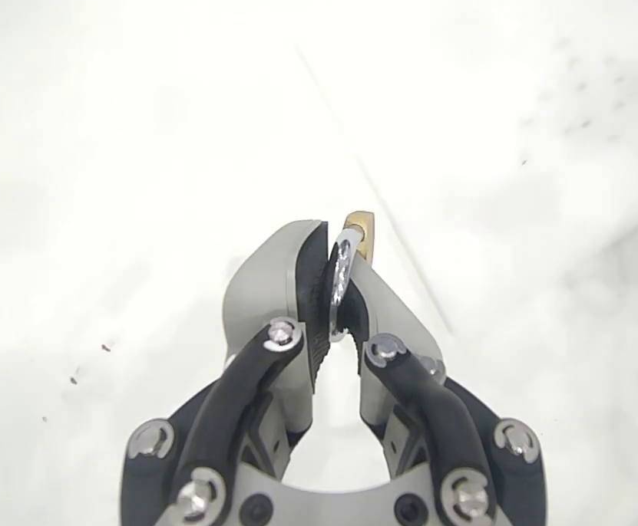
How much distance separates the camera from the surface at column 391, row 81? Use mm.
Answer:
About 209 millimeters
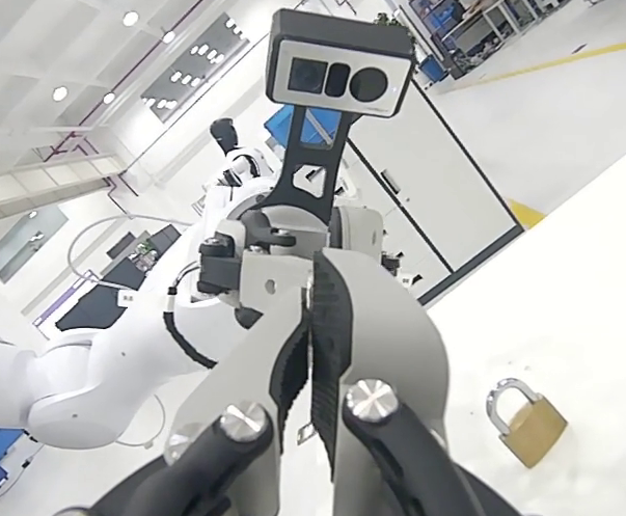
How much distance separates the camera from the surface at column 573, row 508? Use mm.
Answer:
About 305 millimeters
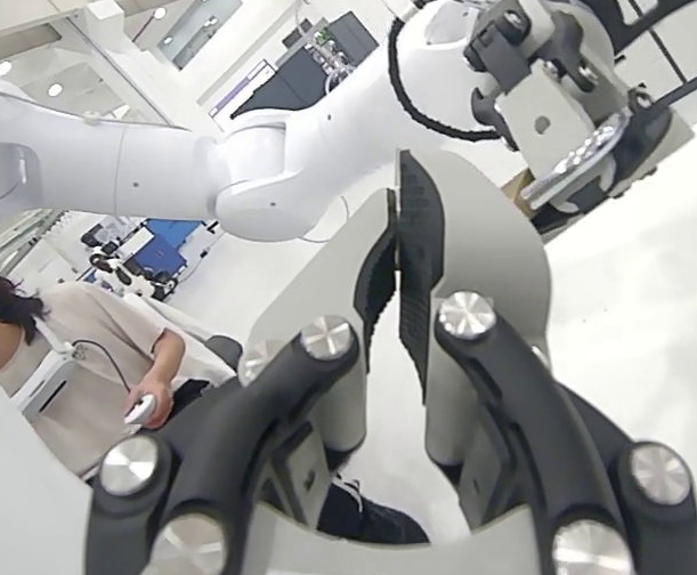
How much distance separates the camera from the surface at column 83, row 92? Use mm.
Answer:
About 5504 millimeters
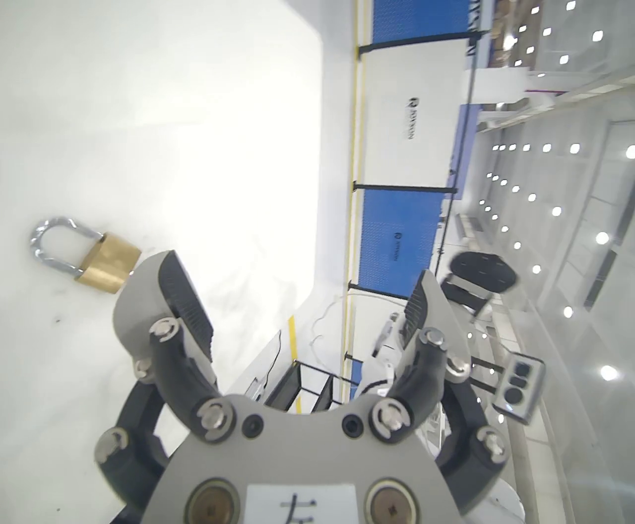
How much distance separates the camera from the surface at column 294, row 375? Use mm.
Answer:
About 2283 millimeters
